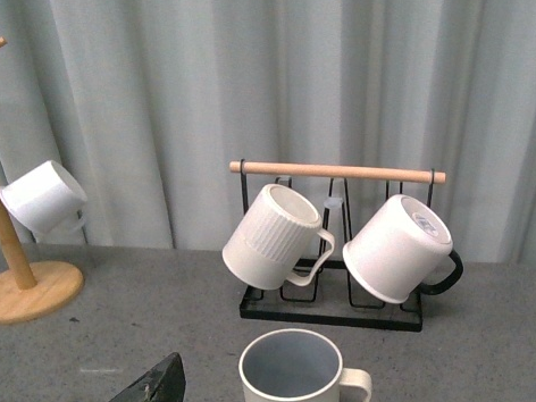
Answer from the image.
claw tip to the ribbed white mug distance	0.39 m
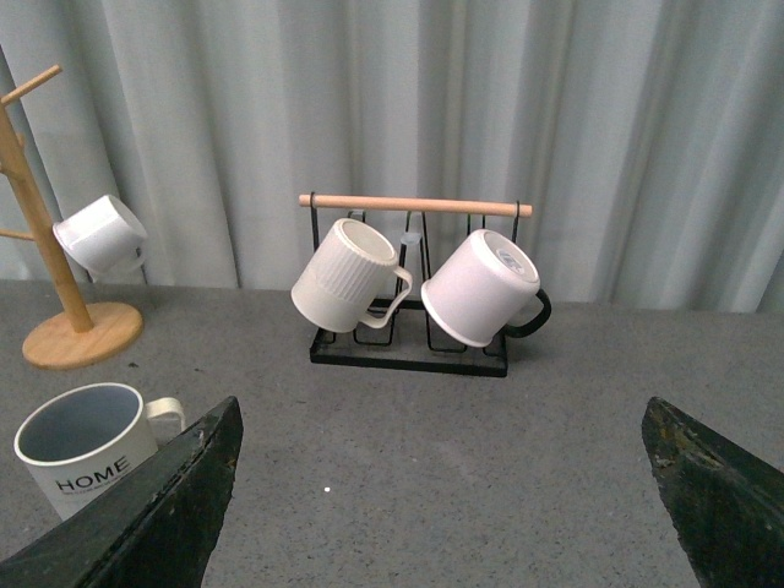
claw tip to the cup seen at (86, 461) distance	0.32 m
